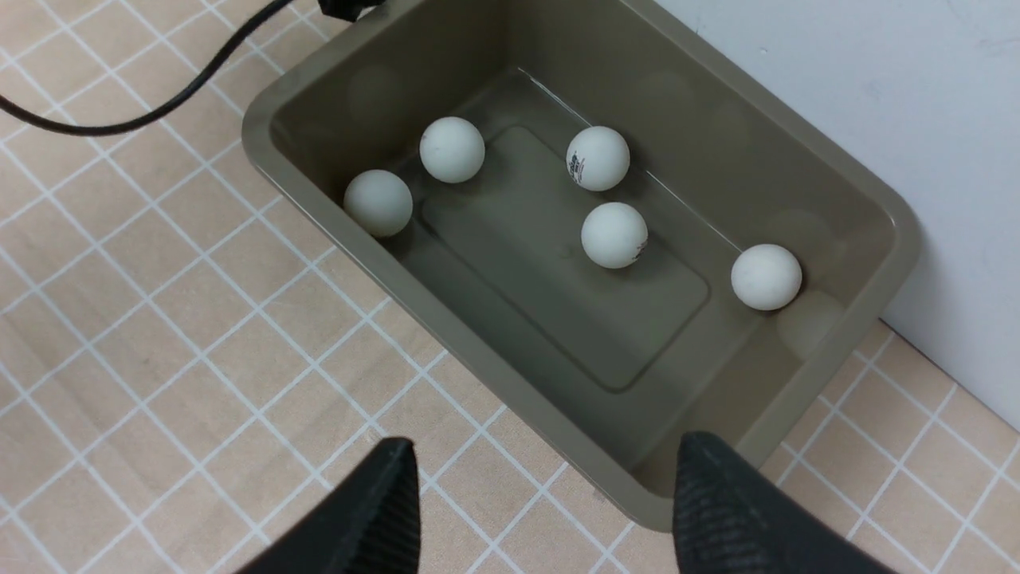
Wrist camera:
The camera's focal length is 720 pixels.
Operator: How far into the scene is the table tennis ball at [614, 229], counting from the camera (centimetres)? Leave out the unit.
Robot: 42.8
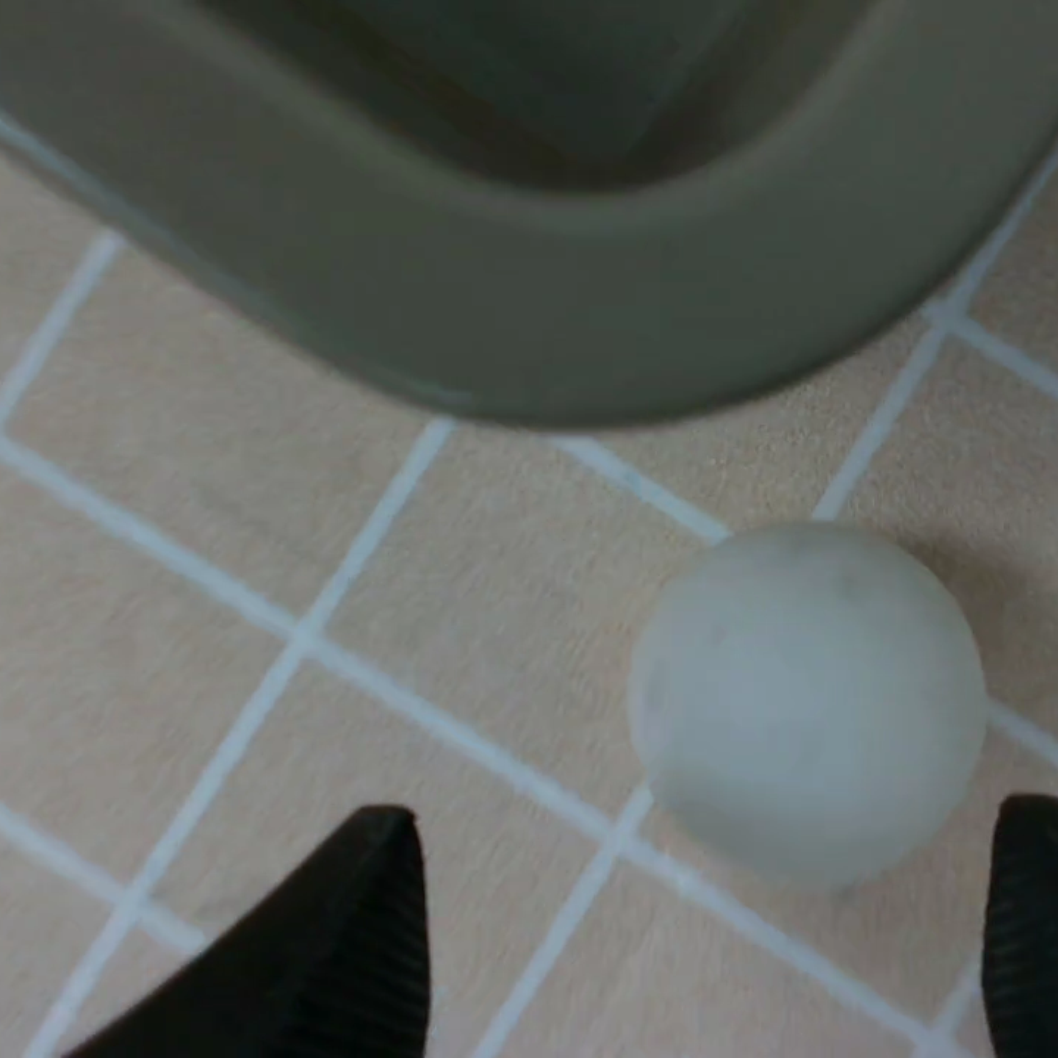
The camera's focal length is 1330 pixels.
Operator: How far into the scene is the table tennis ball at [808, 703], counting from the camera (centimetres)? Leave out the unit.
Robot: 13.9
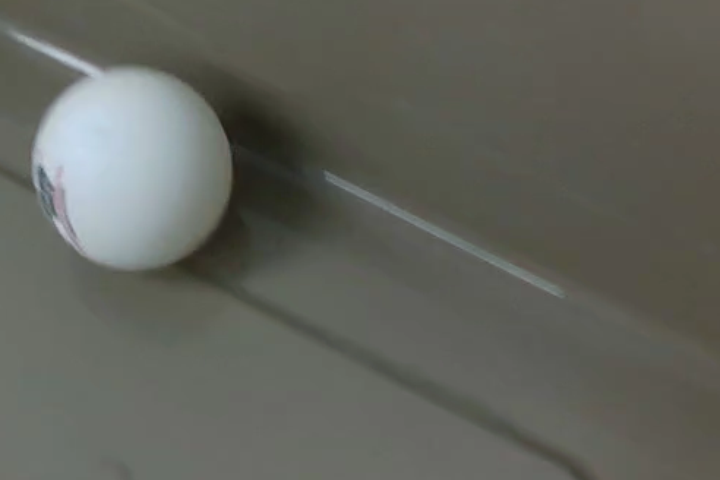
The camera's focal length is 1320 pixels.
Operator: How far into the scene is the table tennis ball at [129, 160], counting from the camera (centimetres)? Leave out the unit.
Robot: 25.6
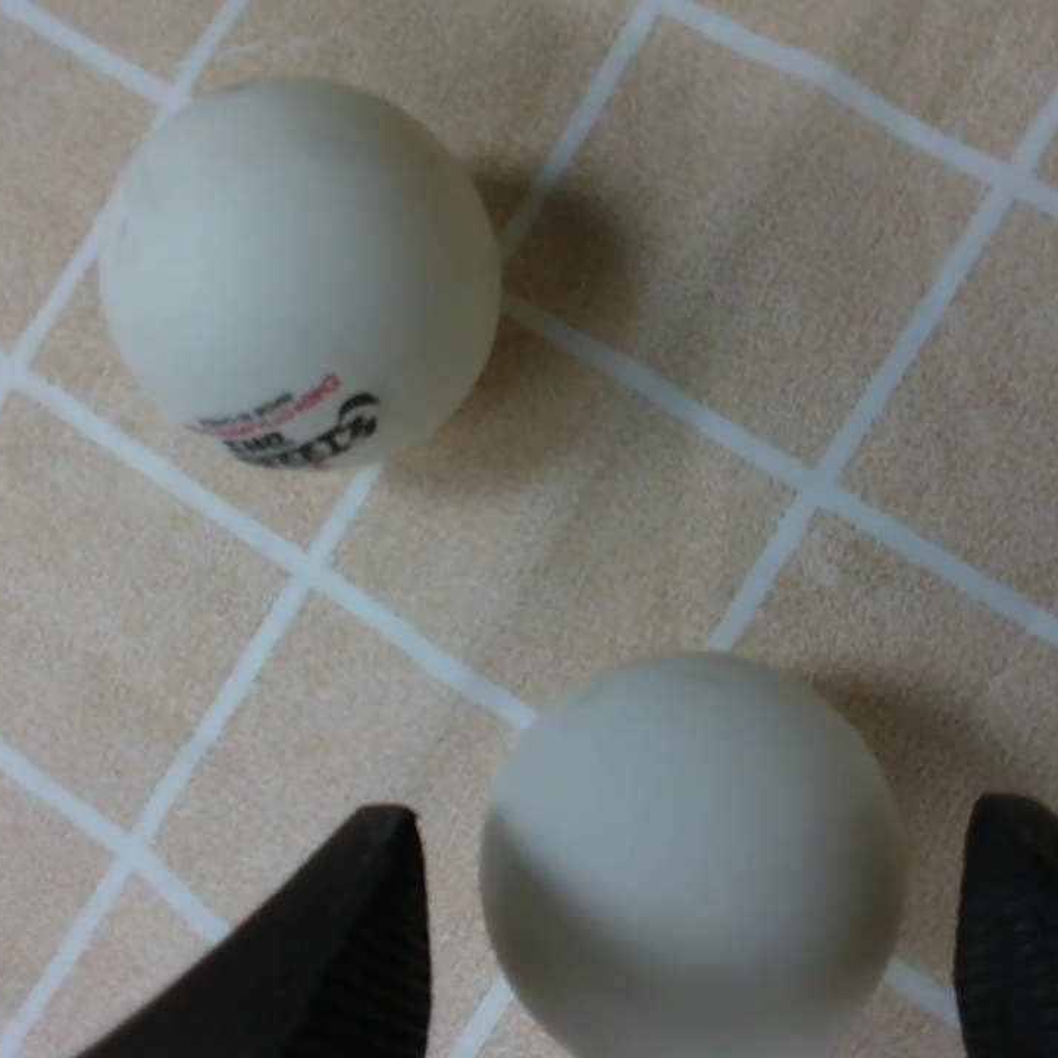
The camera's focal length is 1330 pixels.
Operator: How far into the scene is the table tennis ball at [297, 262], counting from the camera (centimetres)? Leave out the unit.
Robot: 12.4
